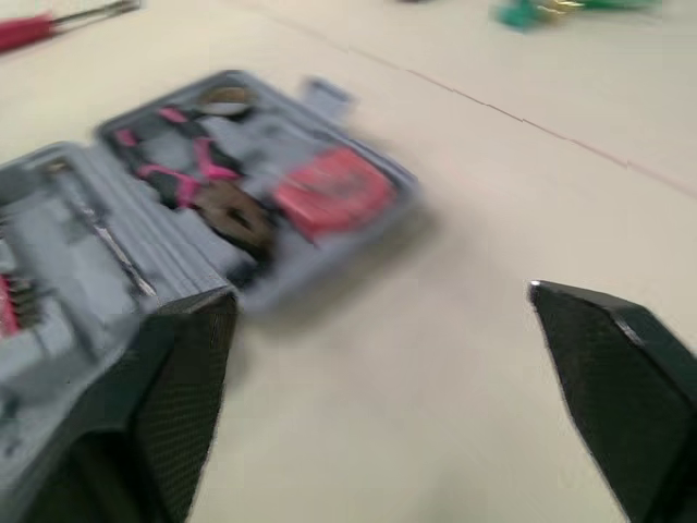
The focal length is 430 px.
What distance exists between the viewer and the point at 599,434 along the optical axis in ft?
0.24

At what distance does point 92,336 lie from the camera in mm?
189

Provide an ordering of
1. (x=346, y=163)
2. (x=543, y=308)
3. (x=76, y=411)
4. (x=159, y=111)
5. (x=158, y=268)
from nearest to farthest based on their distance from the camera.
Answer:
1. (x=76, y=411)
2. (x=543, y=308)
3. (x=158, y=268)
4. (x=346, y=163)
5. (x=159, y=111)

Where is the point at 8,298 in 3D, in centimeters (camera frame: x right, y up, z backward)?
(-16.6, -1.7, -20.4)

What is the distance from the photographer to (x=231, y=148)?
0.882 ft

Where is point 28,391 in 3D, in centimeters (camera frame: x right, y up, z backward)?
(-13.3, -5.3, -17.3)

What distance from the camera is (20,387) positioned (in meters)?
0.17

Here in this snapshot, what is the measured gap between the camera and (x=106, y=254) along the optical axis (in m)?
0.22

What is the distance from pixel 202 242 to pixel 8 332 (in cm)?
9.3

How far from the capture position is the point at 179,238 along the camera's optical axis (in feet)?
0.71

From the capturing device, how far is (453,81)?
0.33 m

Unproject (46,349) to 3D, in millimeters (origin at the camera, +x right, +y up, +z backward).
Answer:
(-131, -37, -181)

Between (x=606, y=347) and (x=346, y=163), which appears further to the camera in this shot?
(x=346, y=163)

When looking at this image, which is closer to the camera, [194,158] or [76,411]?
[76,411]

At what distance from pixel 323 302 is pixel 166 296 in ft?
0.24

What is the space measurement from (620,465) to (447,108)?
28.1 centimetres

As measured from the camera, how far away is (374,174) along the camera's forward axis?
9.08 inches

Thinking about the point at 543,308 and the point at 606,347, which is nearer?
the point at 606,347

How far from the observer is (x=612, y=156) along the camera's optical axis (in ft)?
0.86

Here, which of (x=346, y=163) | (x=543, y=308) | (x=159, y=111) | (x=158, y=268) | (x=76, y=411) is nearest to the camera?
(x=76, y=411)

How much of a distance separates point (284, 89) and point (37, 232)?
7.87 inches

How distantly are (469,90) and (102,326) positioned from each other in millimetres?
290

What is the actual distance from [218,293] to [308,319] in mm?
106
